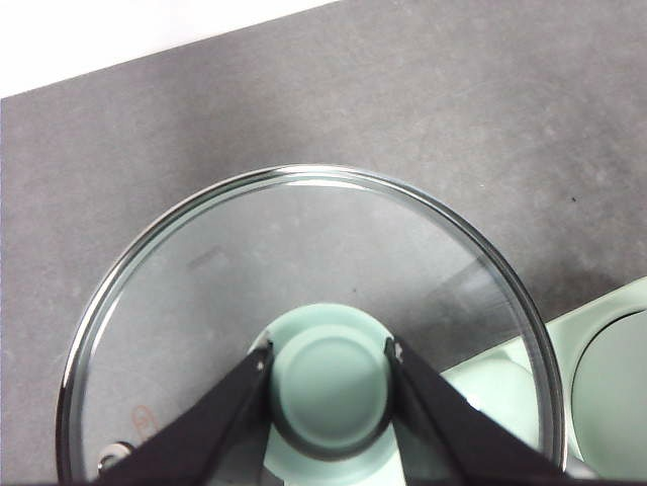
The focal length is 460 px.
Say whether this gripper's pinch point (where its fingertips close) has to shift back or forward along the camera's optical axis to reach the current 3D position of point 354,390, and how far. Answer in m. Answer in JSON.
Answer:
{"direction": "back", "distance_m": 0.020}

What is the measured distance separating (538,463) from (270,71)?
441 mm

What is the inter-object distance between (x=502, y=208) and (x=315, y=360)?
357 millimetres

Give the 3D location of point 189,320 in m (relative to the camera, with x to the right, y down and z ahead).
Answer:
(-0.113, 0.062, 0.369)

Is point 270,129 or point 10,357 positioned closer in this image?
point 10,357

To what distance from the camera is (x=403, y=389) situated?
0.322 ft

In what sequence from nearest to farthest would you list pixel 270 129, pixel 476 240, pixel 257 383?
pixel 257 383 < pixel 476 240 < pixel 270 129

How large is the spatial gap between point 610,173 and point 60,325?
1.634 feet

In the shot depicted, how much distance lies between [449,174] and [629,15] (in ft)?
0.989

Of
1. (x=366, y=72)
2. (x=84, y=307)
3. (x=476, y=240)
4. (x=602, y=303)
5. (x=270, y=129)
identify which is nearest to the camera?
(x=476, y=240)

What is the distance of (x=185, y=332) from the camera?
1.197 ft

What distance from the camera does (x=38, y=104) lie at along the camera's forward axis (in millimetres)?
421

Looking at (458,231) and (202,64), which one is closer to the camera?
(458,231)

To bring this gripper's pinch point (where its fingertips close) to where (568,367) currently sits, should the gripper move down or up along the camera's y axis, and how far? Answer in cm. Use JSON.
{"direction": "down", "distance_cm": 5.5}

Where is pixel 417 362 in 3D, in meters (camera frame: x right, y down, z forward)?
(0.019, 0.027, 0.103)

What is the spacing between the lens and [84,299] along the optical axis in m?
0.367

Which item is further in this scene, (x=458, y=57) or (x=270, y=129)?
(x=458, y=57)

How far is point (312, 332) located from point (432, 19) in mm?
471

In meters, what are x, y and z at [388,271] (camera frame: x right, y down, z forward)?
(0.049, 0.024, 0.390)

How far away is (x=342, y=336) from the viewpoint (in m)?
0.107

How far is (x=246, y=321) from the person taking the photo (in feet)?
1.206

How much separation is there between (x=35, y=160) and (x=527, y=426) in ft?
1.403

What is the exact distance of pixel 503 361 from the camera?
26.9cm

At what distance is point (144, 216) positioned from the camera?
0.393 meters

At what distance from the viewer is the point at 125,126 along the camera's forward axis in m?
0.420

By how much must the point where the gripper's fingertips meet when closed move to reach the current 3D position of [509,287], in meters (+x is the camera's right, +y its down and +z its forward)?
(0.059, -0.015, 0.032)

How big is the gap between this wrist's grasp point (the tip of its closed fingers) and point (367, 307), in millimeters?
259
